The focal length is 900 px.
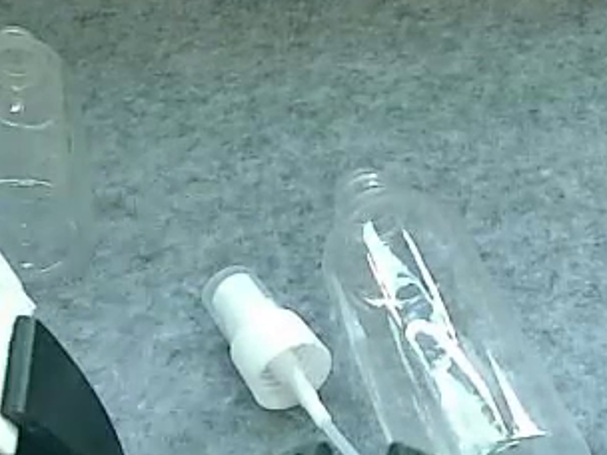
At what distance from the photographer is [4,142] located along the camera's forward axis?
1.132ft

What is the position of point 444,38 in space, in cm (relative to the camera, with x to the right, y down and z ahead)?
(5.5, -7.3, 35.3)

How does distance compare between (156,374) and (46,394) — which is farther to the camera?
(156,374)

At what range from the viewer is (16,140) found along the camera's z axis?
0.345 meters

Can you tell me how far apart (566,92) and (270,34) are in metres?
0.123

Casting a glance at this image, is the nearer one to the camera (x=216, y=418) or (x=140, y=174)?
(x=216, y=418)

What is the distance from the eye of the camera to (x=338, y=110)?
331mm

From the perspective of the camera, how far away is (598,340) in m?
0.240

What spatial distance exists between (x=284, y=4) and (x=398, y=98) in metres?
0.082

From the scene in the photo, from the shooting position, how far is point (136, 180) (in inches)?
12.58

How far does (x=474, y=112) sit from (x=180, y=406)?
0.148m

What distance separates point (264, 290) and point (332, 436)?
4.9 cm

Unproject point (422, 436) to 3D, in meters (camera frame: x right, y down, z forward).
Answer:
(0.029, 0.052, 0.220)

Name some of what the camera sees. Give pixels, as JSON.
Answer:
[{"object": "fallen bottle", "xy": [438, 342]}]

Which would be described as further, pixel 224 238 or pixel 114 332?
pixel 224 238

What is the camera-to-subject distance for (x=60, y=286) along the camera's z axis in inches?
11.34

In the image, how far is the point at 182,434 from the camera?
24.1 cm

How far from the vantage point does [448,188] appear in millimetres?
293
